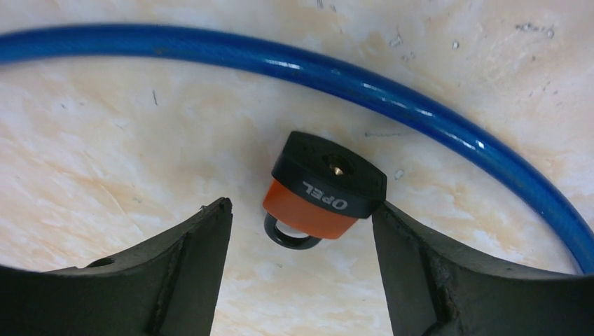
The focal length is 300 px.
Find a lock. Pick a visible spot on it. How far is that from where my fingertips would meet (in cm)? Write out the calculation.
Where the fingertips would meet: at (301, 207), depth ~ 14.9 cm
Lock: at (326, 192), depth ~ 11.9 cm
Forward = object depth - fingertip depth = 11.9 - 14.9 = -3.0 cm
Right of the fingertips ~ 1.0 cm
Down from the fingertips ~ -1.0 cm
Total distance = sqrt(forward**2 + right**2 + down**2) = sqrt((-3.0)**2 + 1.0**2 + (-1.0)**2) = 3.3 cm
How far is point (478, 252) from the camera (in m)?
0.085
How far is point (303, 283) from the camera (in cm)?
21.2
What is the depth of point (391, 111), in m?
0.109
